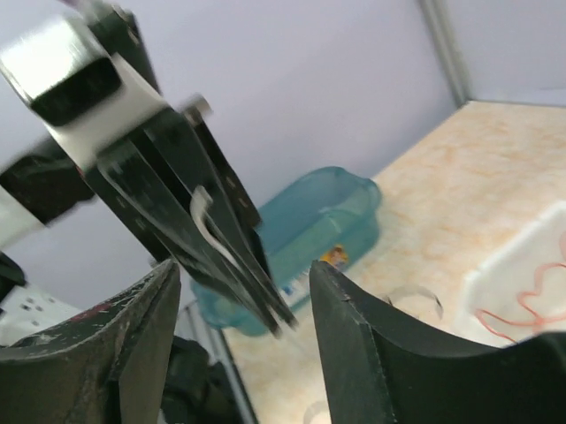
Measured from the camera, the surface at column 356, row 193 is 70.7 cm away.
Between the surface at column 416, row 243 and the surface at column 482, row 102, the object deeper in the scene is the surface at column 482, row 102.
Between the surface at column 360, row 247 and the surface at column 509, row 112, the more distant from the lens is the surface at column 509, row 112.
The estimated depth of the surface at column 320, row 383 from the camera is 51.2 cm.
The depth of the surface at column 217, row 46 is 67.9 cm.
